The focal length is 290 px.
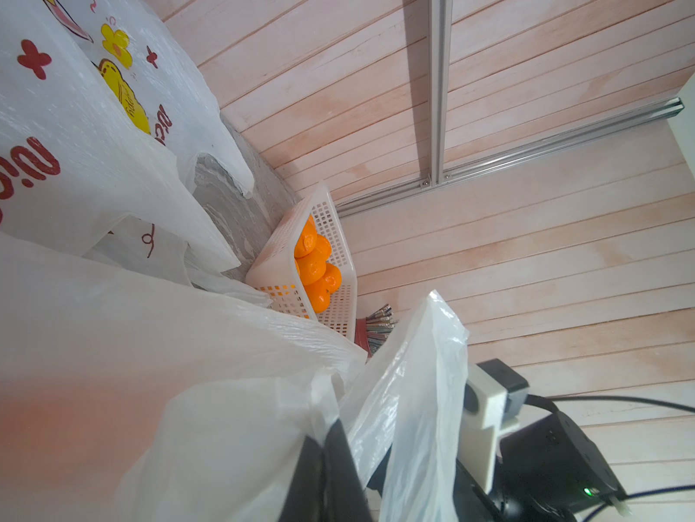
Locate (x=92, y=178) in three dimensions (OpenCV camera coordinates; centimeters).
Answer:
(-18.8, -5.7, 20.4)

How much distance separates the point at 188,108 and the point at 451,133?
596 mm

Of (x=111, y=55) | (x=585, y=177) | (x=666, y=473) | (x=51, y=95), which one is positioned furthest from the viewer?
(x=585, y=177)

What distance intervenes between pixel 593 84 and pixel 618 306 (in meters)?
0.475

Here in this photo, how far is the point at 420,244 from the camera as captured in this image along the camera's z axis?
34.16 inches

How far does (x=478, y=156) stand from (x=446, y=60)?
1.265 ft

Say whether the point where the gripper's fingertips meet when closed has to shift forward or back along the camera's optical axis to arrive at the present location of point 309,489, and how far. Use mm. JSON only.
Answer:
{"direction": "back", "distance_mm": 30}

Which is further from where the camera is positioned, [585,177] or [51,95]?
[585,177]

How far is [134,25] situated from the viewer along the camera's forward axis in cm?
29.8

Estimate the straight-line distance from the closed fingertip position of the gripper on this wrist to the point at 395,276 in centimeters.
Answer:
78.5

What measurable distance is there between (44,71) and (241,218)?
1.004 ft

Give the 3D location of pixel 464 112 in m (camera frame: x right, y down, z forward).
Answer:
(0.261, -0.311, 0.682)

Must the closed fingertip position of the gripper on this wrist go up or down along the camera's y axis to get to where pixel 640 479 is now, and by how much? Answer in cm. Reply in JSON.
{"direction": "down", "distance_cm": 38.3}

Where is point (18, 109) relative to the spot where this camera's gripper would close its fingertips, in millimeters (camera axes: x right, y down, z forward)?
(-193, -138, 72)

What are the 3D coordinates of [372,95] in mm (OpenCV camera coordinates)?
(47, -305, 586)

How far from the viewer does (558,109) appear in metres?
0.739

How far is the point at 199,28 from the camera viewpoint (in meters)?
0.407

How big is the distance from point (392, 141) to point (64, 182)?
648mm

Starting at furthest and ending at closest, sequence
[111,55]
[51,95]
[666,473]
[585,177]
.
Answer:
[585,177] → [666,473] → [111,55] → [51,95]

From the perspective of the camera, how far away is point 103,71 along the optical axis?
0.817 ft

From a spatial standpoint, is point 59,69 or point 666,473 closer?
point 59,69

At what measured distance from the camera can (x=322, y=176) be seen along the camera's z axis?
784 millimetres

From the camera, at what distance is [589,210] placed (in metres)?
0.783

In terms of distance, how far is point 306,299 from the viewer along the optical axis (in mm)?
394

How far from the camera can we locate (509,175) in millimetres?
847

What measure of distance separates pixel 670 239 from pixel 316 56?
88.0cm

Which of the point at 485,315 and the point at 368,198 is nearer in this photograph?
the point at 485,315
